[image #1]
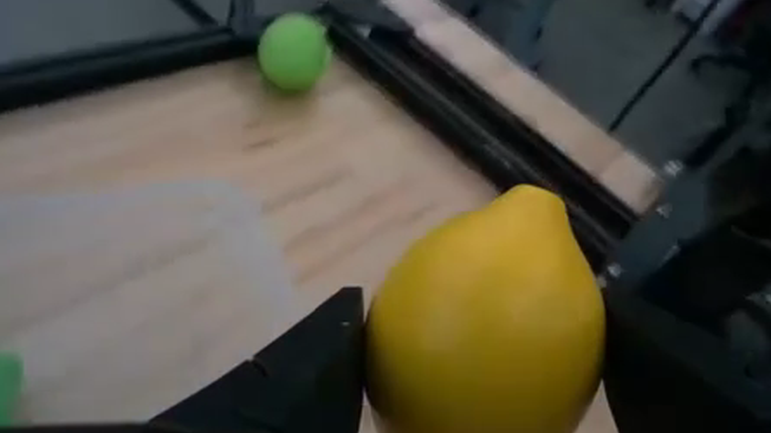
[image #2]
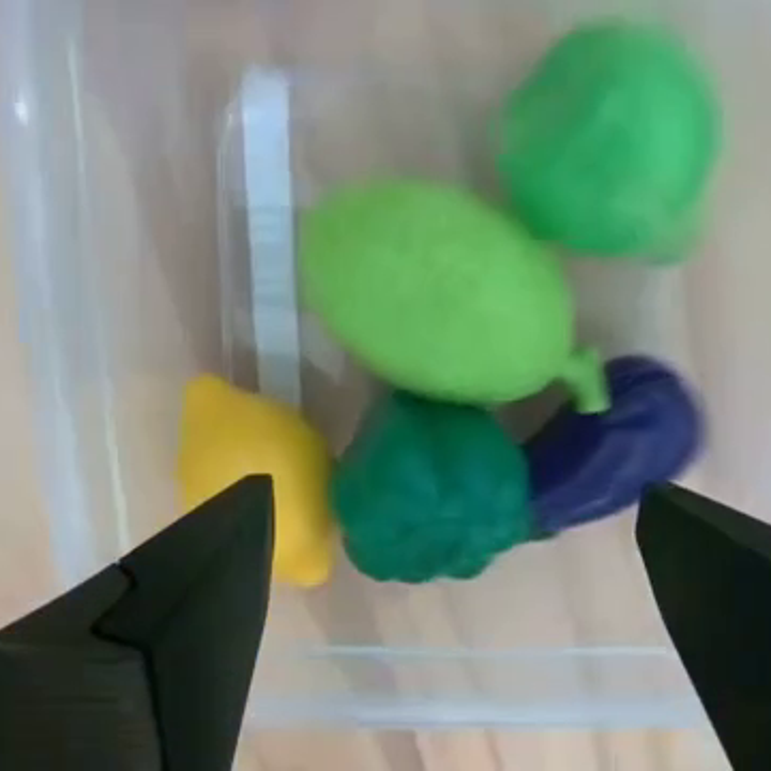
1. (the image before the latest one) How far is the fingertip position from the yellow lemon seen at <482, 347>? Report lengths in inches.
1.0
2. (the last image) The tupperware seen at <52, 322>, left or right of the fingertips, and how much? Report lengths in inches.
4.3 left
